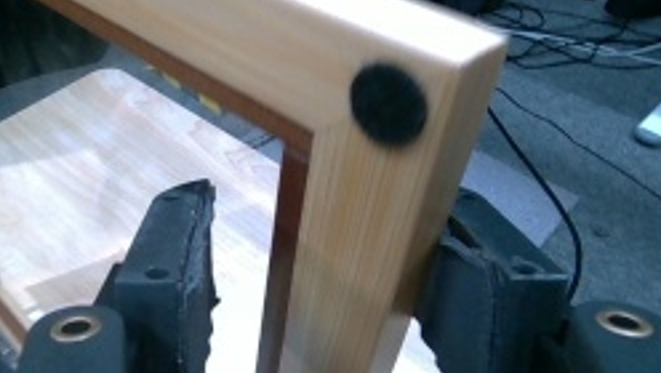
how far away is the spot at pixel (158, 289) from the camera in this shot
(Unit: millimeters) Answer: 71 mm, roughly.
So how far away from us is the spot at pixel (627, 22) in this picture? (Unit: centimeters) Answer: Depth: 189.2 cm.
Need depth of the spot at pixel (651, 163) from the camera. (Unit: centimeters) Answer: Depth: 145.2 cm.
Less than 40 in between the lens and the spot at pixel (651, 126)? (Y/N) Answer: N
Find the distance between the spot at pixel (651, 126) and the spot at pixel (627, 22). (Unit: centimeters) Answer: It comes to 55.5 cm.
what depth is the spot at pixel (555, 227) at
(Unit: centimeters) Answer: 131.1 cm, roughly.
